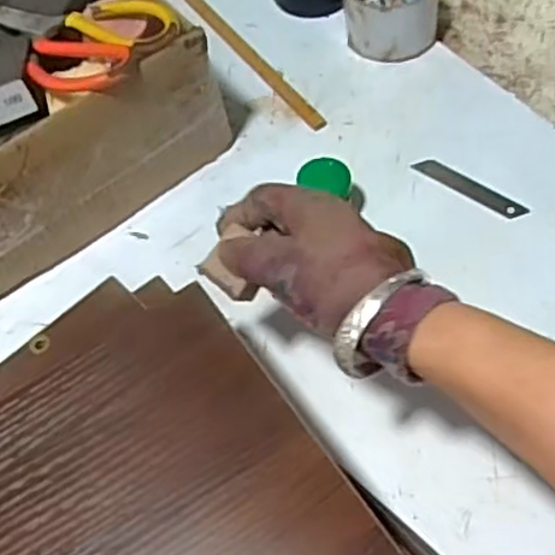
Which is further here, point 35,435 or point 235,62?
point 235,62

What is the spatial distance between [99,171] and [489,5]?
428 millimetres

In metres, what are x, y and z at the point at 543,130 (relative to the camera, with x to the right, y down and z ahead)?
(0.223, -0.123, 0.622)

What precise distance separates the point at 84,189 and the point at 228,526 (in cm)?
28.4

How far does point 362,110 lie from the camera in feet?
2.141

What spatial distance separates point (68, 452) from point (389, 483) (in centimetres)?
19.6

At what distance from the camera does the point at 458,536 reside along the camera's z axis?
0.446m

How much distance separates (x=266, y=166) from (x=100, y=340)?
9.22 inches

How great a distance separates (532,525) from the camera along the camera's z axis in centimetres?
43.9

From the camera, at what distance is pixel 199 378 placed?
0.428 meters

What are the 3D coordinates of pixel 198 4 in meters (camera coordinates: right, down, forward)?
(-0.077, -0.266, 0.739)

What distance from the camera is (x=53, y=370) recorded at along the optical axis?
1.478 ft

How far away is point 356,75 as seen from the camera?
0.679m

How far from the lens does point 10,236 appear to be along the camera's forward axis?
1.773 ft

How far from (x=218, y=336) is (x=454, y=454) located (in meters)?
0.170

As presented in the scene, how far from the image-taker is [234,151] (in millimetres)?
639

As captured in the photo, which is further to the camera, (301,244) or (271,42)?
(271,42)

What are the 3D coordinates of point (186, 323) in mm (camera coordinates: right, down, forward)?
(-54, 27, 453)

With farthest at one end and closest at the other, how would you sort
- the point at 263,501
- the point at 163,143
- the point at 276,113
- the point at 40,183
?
the point at 276,113, the point at 163,143, the point at 40,183, the point at 263,501

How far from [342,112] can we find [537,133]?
166mm

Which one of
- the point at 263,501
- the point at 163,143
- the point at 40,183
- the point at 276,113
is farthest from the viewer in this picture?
the point at 276,113

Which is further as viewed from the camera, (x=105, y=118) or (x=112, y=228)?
(x=112, y=228)

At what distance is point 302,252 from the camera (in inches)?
15.02
